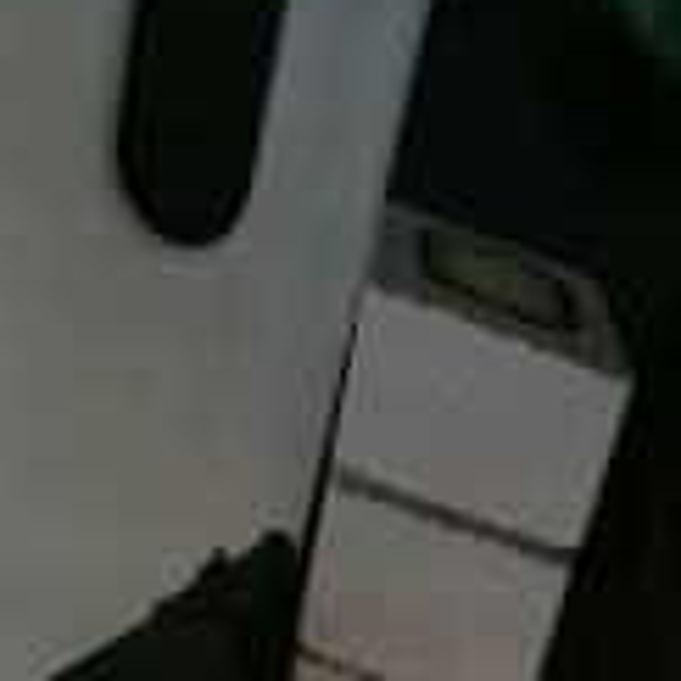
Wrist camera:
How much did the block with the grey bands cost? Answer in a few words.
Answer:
Can't tell from the photo.
depth of point (655, 25)
Answer:
12.8 centimeters
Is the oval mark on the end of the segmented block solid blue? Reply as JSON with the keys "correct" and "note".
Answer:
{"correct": false, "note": "The oval mark is not solid blue; its outline is green at one end and red at the other."}
I need to know: is the segmented white block at (460, 588) over 20 centimeters from the camera? Answer yes or no.
Answer:
no
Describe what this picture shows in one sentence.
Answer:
A dim, blurry close-up shows a pale surface with a dark rounded slot, next to a whitish block divided by grey bands, with a dark shape at the bottom edge.
is point (75, 326) behind point (432, 627) depth-wise
Answer yes or no.
Answer:
yes
